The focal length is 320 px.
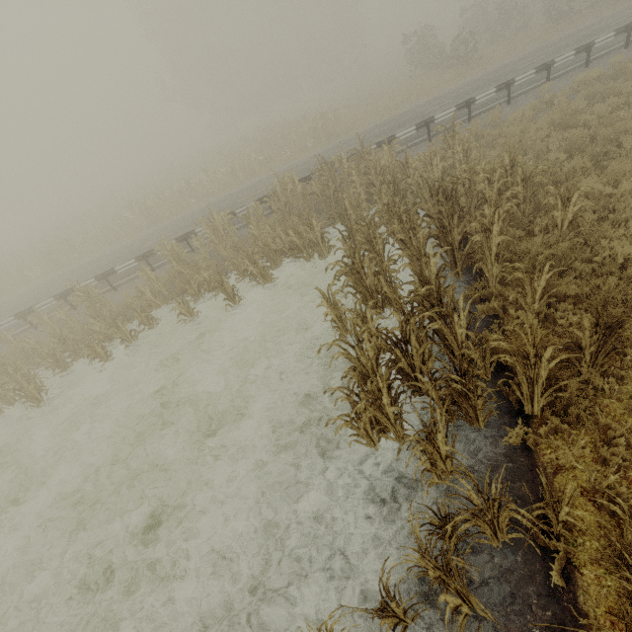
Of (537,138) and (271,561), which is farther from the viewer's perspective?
(537,138)

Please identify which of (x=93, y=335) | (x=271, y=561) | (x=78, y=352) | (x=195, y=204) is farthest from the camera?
(x=195, y=204)

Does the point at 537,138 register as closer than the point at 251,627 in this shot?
No

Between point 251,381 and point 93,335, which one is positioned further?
point 93,335

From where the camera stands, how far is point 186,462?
6.96 meters

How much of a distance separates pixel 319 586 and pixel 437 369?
333 centimetres

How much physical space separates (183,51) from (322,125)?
30.9 meters

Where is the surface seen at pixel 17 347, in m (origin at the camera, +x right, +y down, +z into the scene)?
(-11.88, 1.24, 12.56)

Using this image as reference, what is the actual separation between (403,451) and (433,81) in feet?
96.4

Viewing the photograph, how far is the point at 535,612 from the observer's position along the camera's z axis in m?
3.27

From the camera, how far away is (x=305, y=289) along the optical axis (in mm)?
10258

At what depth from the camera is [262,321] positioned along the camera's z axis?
9.98m

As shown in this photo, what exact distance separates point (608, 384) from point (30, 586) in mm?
10617

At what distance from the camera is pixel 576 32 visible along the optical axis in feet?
64.9

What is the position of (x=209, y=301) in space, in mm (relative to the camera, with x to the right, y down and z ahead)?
(-4039, -545, 12023)

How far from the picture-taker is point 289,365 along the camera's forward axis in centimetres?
784

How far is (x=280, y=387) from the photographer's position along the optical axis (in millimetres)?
7418

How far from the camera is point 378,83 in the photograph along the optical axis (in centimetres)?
3356

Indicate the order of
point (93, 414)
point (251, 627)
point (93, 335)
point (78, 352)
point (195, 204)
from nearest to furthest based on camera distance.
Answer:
point (251, 627) < point (93, 414) < point (93, 335) < point (78, 352) < point (195, 204)

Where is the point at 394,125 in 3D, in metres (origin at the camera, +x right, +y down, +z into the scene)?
(4.49, -10.87, 18.06)

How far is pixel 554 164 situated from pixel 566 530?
980cm

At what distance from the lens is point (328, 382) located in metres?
6.88
